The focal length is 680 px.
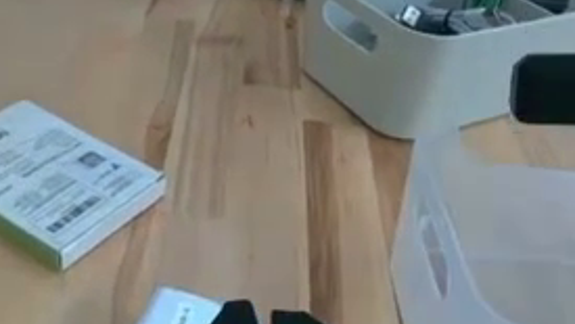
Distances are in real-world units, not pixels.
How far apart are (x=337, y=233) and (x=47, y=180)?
0.545 feet

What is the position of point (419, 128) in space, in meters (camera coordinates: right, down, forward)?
(0.088, -0.022, 0.480)

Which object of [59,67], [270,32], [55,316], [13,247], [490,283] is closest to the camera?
[55,316]

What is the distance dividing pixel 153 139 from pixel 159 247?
0.339 feet

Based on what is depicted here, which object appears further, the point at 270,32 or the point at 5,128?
the point at 270,32

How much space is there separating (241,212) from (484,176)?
0.434ft

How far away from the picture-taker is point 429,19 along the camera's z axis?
0.540 metres

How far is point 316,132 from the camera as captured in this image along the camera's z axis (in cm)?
47.4

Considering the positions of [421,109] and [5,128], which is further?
[421,109]

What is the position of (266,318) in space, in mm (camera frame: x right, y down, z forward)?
(-10, 74, 318)

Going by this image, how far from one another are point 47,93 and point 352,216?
22.8cm

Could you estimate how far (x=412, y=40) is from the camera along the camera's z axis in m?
0.434

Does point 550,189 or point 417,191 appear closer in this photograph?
point 417,191

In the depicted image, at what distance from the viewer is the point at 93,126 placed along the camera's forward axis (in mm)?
440

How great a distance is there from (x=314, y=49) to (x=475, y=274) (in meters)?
0.213

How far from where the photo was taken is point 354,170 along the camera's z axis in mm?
446

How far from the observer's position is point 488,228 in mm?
394

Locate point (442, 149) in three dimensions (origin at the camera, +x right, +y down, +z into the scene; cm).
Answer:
(7.4, -0.5, 34.5)

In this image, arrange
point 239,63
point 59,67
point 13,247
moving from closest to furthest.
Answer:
point 13,247 < point 59,67 < point 239,63

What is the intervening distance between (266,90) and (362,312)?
0.217m

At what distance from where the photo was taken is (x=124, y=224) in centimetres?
36.7

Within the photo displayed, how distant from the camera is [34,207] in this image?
1.128 feet

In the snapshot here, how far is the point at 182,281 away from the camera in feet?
1.120
